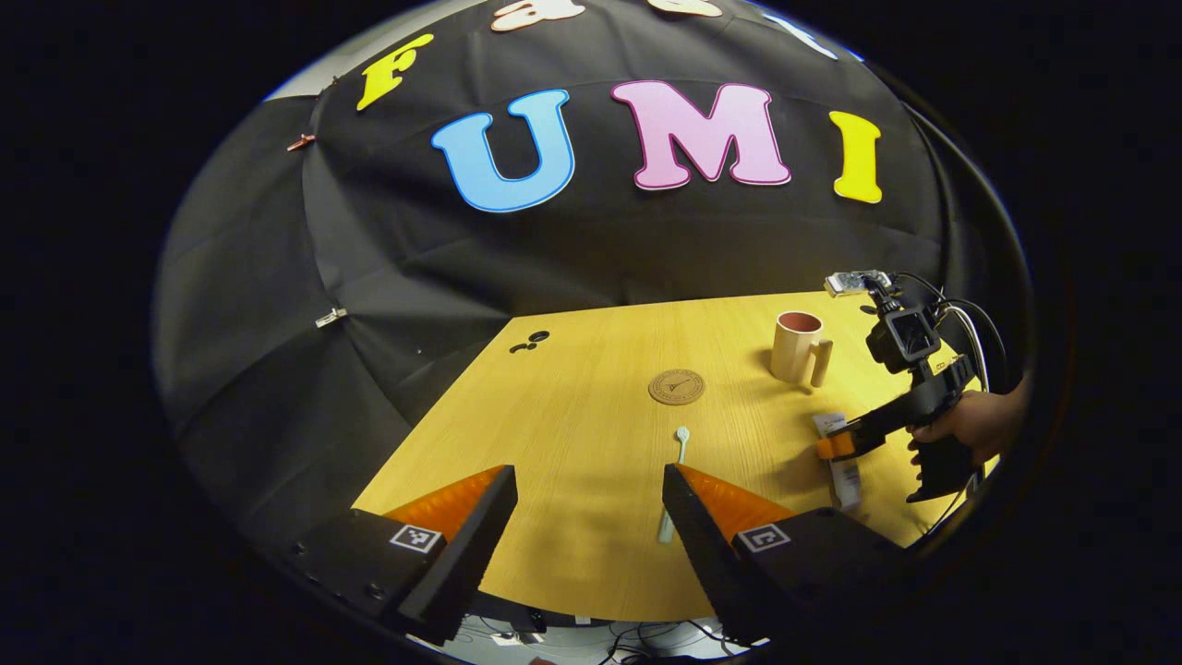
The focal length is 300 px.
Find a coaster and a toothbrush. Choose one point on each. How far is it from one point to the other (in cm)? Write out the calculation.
Coaster: pixel (676, 386), depth ≈ 45.6 cm
Toothbrush: pixel (682, 438), depth ≈ 35.4 cm
Difference across the image ≈ 6.4 cm
Depth difference = 45.6 - 35.4 = 10.2 cm
Total distance = sqrt(difference across the image^2 + depth difference^2) = sqrt(6.4^2 + 10.2^2) = 12.0 cm
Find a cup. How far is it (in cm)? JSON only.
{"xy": [800, 346], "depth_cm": 35.6}
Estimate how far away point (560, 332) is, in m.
0.696
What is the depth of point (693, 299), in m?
0.715
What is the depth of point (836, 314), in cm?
53.0
